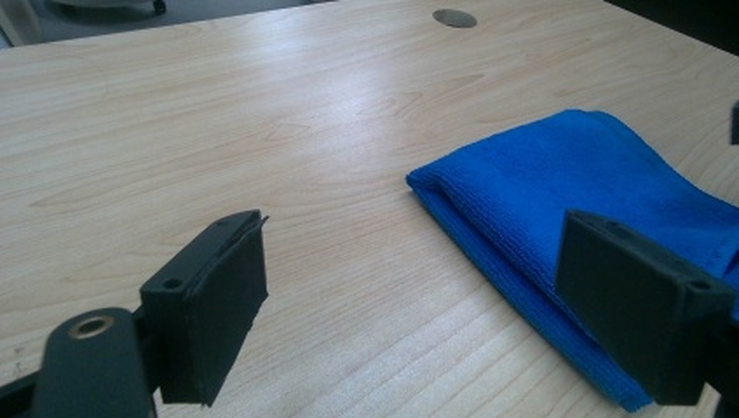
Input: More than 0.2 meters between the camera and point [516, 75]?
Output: yes
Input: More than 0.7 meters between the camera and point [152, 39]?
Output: no
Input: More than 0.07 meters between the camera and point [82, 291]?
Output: yes
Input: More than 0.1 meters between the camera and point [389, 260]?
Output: yes
